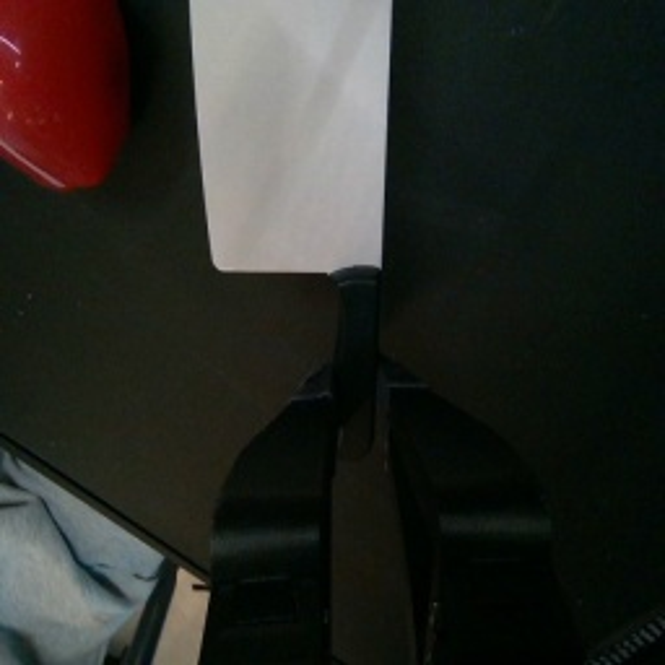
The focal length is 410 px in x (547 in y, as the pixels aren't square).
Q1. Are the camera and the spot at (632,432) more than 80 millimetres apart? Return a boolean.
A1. true

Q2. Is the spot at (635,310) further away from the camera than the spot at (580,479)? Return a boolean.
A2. false

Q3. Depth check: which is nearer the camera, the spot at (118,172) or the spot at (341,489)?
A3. spot at (118,172)

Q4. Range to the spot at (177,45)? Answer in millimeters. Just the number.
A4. 150

